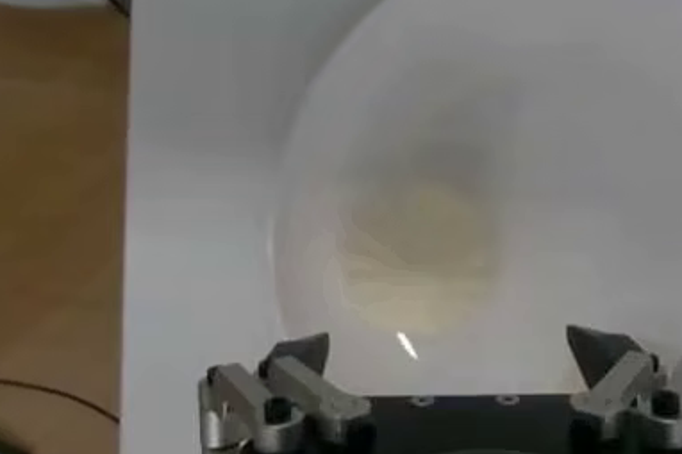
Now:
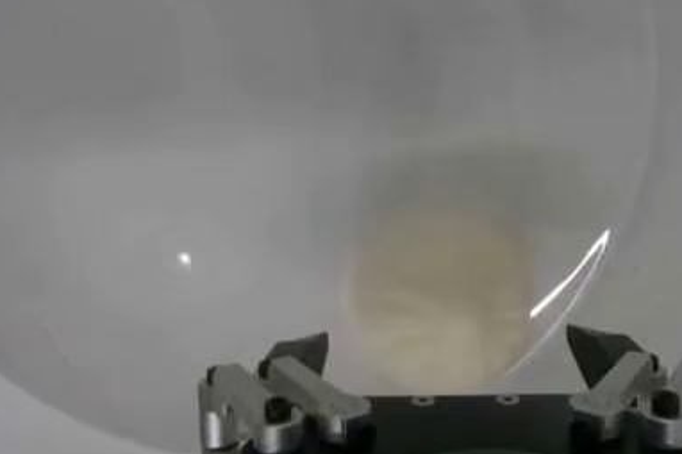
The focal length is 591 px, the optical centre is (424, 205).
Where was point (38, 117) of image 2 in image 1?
[379, 237]
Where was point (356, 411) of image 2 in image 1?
on the gripper
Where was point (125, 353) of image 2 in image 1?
hidden
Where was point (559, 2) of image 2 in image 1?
out of view
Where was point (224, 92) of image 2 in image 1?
[503, 238]
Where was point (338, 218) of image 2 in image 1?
[560, 342]
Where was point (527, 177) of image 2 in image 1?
out of view
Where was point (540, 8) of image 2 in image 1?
out of view
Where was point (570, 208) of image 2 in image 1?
out of view
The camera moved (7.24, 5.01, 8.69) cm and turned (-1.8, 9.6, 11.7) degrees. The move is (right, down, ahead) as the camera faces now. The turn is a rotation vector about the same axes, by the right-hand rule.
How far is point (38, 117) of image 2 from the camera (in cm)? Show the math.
In image 1: (379, 237)
Lens distortion: small
Corrected for the turn = (379, 237) rotated by (1.8, -9.6, -11.7) degrees = (284, 238)
Parallax in x = 284 - 38 = 246 px
Pixels from centre = 284 - 424 = -140 px
Depth = (focal length * move right - pixels from centre * move ahead) / parallax = (591 * 7.24 - (-140) * 8.69) / 246 = (4278.84 - (-1216.6)) / 246 = 5495.44 / 246 = 22.3 cm
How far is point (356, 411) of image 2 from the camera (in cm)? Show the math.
In image 1: it moves with the camera, so can't triangulate
Depth ~ 15.0 cm
